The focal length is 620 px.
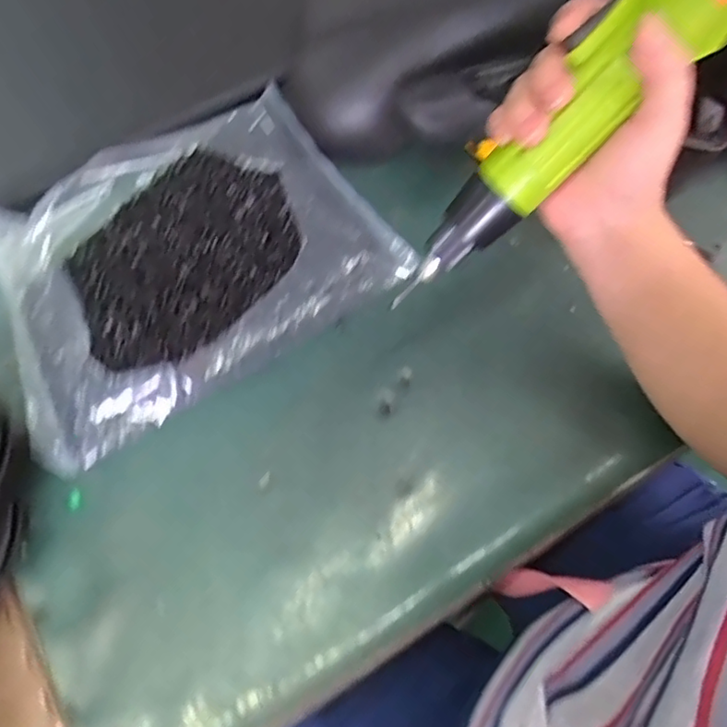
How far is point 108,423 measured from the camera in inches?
17.77

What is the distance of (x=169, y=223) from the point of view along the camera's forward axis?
506mm

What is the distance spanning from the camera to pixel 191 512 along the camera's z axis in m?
0.44

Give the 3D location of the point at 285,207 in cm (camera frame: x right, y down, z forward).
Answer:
(-6.3, -12.7, 50.2)

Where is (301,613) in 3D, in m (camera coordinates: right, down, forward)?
(-0.041, 0.167, 0.414)

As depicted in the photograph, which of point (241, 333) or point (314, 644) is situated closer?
point (314, 644)

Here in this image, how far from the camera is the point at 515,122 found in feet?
1.03

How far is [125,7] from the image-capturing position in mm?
624

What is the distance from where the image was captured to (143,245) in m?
0.50

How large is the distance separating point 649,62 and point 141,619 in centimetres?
44.4

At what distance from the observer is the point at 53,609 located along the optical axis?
42.2cm

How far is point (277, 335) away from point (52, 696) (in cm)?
28.0

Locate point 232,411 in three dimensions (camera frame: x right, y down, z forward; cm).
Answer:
(-9.6, 3.5, 45.7)

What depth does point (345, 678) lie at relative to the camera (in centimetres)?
40.6

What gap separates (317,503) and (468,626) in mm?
222

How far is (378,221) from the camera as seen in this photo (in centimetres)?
49.8

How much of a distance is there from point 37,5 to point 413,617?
2.321 feet

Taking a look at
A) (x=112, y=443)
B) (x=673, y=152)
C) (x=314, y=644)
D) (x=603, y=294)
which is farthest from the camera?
(x=112, y=443)

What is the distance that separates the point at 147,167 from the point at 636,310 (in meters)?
0.42

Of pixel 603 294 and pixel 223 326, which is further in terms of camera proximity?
pixel 223 326

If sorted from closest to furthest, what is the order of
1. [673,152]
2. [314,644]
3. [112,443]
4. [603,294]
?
[673,152], [603,294], [314,644], [112,443]

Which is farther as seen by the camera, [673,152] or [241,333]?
[241,333]

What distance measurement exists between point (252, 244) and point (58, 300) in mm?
151
